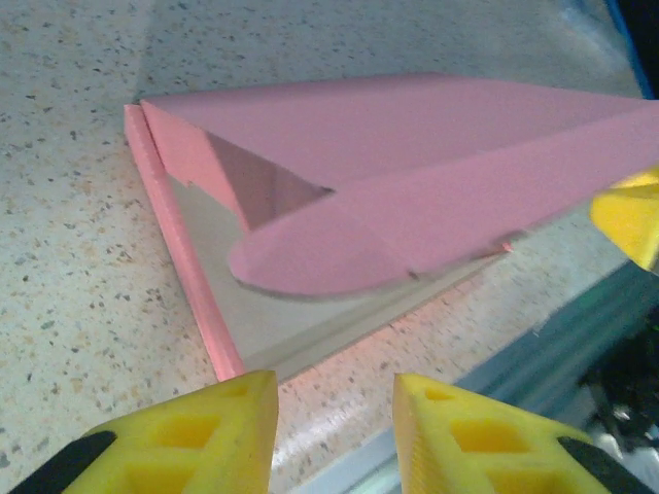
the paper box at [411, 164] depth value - 9.4 centimetres
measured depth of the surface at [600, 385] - 31.7 centimetres
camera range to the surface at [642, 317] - 38.7 centimetres
